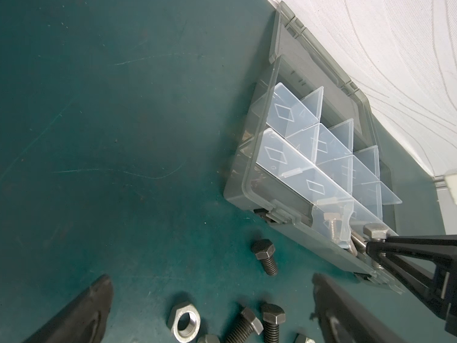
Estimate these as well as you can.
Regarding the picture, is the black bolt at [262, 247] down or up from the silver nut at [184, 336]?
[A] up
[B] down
A
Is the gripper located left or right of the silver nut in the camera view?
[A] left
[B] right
B
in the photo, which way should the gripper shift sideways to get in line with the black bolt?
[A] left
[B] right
B
